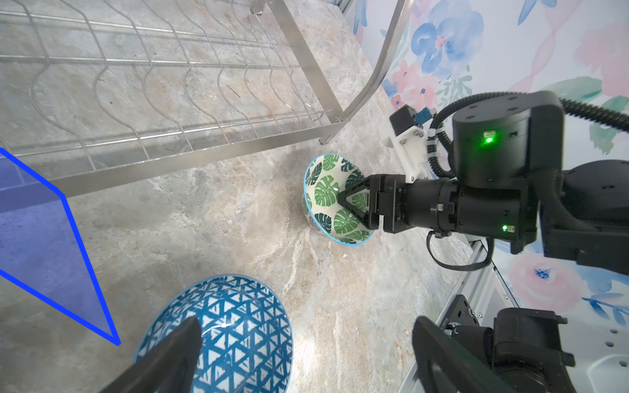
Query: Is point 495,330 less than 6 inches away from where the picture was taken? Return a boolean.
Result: false
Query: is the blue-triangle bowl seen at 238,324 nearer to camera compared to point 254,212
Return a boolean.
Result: true
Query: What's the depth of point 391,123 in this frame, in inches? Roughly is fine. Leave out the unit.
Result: 11
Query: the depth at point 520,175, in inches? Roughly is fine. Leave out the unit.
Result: 7
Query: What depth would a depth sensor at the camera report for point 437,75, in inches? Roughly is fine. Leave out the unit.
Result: 21
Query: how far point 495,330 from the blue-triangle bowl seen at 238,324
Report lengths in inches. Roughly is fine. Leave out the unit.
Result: 14
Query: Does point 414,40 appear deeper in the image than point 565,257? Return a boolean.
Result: true
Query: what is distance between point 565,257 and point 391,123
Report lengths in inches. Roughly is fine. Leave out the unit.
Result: 8
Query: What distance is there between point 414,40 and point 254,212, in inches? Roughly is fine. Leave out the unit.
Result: 23
